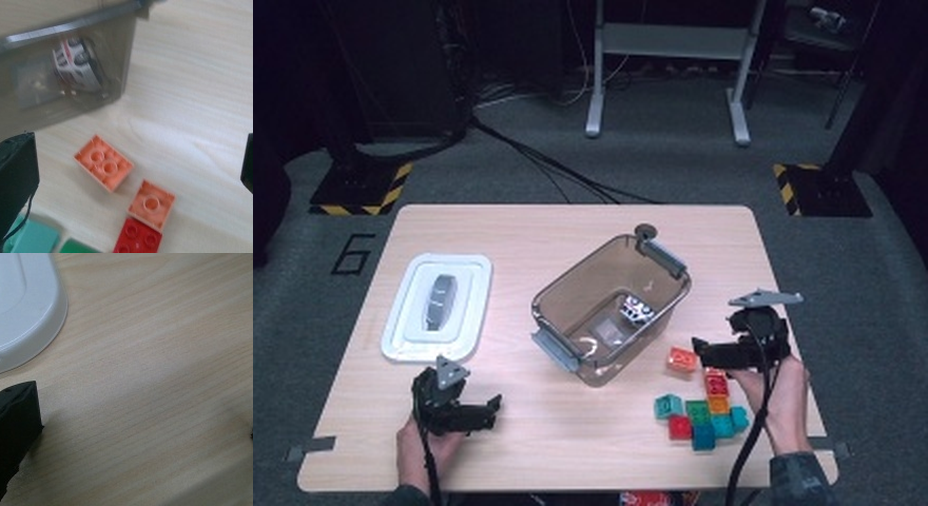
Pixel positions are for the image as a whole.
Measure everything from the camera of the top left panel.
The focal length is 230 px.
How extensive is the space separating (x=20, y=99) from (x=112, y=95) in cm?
9.4

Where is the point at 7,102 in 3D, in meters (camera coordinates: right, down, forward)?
(-0.094, -0.019, 0.179)

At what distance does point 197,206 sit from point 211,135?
0.075 meters

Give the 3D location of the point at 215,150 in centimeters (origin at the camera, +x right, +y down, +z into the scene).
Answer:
(9.0, 2.4, 23.4)

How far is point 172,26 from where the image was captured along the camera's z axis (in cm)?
31.0

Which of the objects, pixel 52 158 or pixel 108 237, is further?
pixel 52 158

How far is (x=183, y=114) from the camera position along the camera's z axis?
0.251 meters

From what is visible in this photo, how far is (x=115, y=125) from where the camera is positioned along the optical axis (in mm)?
245

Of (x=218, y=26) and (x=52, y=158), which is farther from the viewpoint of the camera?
(x=218, y=26)

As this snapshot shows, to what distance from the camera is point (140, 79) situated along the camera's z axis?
0.271 meters

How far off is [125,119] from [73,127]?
2.21 inches

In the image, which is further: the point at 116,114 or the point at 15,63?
the point at 116,114

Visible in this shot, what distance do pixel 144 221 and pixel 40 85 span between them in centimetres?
13.5

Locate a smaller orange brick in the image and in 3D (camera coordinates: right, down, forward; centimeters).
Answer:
(152, 202), at (2.1, 6.3, 19.1)

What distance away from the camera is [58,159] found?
0.750 feet

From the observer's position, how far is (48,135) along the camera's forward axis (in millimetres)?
240

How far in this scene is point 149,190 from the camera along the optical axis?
0.195 m

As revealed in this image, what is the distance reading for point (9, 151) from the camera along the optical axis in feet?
0.242
